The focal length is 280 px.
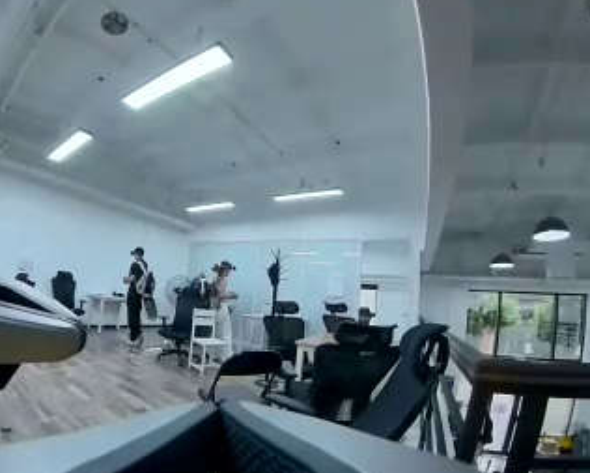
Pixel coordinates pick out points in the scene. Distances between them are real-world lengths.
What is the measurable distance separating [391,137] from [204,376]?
4463 millimetres

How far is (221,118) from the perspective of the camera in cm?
409.0

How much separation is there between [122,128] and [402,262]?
554.2 centimetres

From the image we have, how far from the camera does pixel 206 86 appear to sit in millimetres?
3391

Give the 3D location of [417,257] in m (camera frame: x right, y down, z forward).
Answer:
(2.218, 0.339, 5.153)

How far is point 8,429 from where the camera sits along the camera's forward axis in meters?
1.00

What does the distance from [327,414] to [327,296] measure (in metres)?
3.78

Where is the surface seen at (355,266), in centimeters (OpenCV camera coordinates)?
(115.2, 55.0, 543.7)

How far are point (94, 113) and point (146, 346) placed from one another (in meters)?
4.07

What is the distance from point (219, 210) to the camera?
20.441ft

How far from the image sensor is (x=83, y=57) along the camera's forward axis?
2515 millimetres

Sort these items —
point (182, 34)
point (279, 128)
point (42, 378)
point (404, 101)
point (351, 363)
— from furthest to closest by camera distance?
1. point (279, 128)
2. point (404, 101)
3. point (182, 34)
4. point (42, 378)
5. point (351, 363)

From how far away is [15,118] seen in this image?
314.6 centimetres

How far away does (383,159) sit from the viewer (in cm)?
509.6

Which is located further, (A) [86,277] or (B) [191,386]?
(A) [86,277]

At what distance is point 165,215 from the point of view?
19.691 feet

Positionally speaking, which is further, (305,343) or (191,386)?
(191,386)

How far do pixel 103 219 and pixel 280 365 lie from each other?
17.576ft

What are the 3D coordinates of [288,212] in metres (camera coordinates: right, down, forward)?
(-0.127, -0.502, 5.898)

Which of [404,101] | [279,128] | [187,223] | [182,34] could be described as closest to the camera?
[182,34]

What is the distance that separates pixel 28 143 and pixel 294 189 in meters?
5.22

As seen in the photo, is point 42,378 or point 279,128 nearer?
point 42,378

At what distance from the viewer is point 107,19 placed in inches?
56.94
